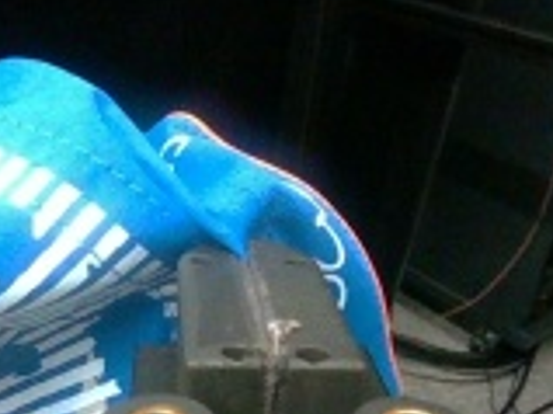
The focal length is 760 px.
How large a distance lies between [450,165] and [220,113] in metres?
0.494

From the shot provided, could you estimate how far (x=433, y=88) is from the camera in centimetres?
144.4

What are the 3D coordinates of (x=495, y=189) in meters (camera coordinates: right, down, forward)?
(0.423, -0.030, 1.573)

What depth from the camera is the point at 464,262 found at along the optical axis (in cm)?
169.3

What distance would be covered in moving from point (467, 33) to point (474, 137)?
0.350 metres

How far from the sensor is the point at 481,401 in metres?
1.661

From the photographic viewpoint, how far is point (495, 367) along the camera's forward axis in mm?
1778

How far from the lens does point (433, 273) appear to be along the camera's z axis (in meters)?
1.756

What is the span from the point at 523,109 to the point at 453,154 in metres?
0.177

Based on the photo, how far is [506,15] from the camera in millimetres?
1432

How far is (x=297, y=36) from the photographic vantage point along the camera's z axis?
1476 millimetres

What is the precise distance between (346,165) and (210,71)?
0.407 metres

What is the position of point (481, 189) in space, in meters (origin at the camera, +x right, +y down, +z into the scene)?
(0.402, -0.031, 1.597)

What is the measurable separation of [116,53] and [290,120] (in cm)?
41.8

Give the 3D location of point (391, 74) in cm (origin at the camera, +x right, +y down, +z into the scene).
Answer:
(20.8, -24.4, 148.9)

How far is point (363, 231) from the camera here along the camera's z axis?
1690 millimetres

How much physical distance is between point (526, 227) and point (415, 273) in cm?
30.7

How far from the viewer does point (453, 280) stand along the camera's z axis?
172.7cm
